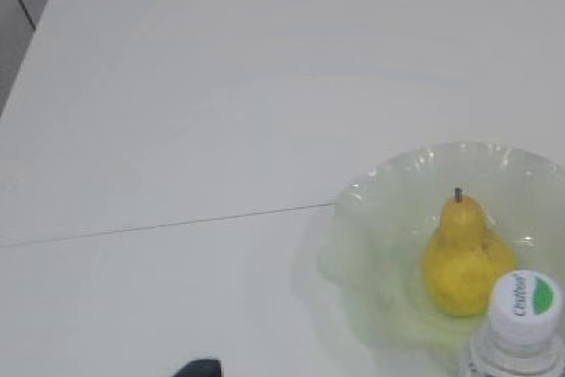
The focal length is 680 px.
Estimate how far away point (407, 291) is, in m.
0.535
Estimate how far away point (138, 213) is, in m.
0.616
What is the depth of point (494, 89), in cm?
70.0
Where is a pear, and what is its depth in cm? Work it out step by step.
Position in the image: (468, 256)
Endpoints: (434, 301), (487, 225)
Apparent size = sqrt((487 - 434)^2 + (301 - 225)^2) = 93 px
Actual size: about 6.7 cm
Distance = focal length * actual size / apparent size = 680 * 6.7 / 93 = 49.0 cm
